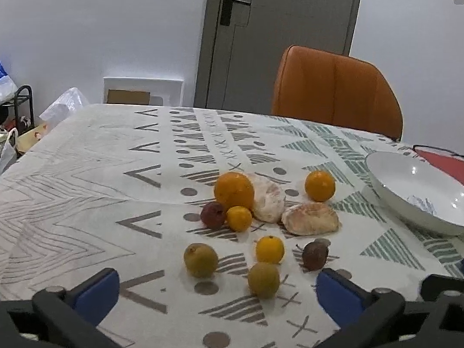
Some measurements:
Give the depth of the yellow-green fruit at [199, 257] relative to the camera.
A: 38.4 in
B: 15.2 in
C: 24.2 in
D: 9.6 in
D
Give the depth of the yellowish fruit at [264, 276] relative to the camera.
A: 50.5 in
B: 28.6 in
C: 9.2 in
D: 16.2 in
C
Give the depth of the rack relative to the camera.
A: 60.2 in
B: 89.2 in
A
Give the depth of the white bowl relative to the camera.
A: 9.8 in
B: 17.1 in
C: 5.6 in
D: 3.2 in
B
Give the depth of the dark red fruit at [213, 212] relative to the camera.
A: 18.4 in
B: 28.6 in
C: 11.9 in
C
